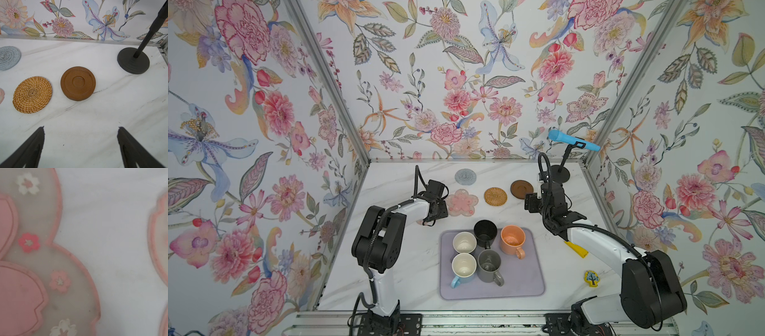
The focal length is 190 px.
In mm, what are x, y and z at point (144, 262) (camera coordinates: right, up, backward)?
(34, -6, -105)

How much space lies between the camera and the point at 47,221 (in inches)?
3.93

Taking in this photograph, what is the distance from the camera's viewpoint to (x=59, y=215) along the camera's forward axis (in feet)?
0.331

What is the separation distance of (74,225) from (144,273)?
4.6cm

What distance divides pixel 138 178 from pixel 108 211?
0.024m

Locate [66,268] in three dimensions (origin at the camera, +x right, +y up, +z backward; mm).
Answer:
(-9, -8, -100)

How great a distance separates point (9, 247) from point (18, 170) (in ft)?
0.119

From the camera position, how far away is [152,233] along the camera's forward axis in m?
0.107

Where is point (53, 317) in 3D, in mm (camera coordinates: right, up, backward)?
(-15, -32, -97)

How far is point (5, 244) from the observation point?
0.097 meters

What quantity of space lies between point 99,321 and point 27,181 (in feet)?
0.254

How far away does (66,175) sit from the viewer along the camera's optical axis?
0.103 meters

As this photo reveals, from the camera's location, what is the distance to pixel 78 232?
0.102 m

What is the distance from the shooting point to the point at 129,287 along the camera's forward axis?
10.4 centimetres

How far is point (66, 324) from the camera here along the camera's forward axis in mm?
98

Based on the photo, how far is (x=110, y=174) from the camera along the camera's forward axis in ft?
0.348

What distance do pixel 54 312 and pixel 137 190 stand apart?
0.076 meters

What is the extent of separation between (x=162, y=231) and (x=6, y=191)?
0.085 meters
